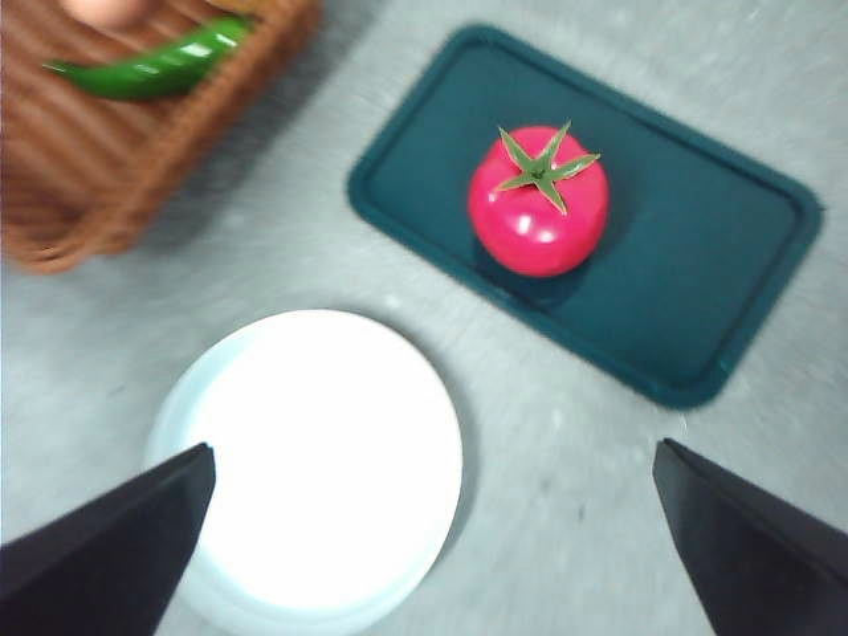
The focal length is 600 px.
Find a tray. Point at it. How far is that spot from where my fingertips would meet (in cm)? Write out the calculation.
Where the fingertips would meet: pixel (439, 459), depth ~ 12.3 cm
Tray: pixel (716, 277), depth ~ 36.1 cm
Forward = object depth - fingertip depth = 36.1 - 12.3 = 23.8 cm
Right of the fingertips ~ 16.8 cm
Down from the fingertips ~ -5.3 cm
Distance = sqrt(forward**2 + right**2 + down**2) = sqrt(23.8**2 + 16.8**2 + (-5.3)**2) = 29.6 cm
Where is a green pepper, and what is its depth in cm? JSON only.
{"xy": [151, 65], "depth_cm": 39.6}
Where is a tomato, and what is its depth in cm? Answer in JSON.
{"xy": [539, 202], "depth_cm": 31.4}
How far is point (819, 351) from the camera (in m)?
0.347
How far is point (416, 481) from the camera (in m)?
0.352
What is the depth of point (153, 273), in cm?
40.8
